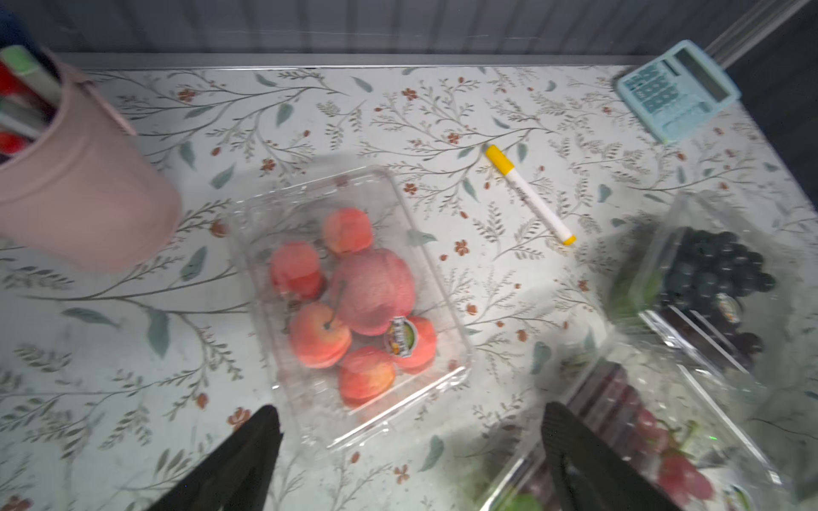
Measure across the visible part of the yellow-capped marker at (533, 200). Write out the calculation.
True span: about 13.9 cm
Edges: (488, 148), (571, 243)
Span in pixels = sqrt((571 - 488)^2 + (243 - 148)^2) = 126 px
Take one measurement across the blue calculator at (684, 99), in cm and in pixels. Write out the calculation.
True span: about 11.9 cm
Edges: (654, 59), (702, 123)
Span in pixels = sqrt((702 - 654)^2 + (123 - 59)^2) = 80 px
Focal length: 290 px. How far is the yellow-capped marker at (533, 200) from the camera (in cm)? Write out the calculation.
Depth = focal length * true span / span in pixels = 290 * 13.9 / 126 = 32.0 cm
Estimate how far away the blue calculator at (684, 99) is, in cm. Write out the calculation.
Depth = focal length * true span / span in pixels = 290 * 11.9 / 80 = 43.1 cm
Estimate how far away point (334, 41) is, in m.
0.366
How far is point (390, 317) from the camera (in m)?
0.211
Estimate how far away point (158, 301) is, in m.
0.230
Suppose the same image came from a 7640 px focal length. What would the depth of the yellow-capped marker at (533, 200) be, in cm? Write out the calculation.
Depth = focal length * true span / span in pixels = 7640 * 13.9 / 126 = 842.8 cm
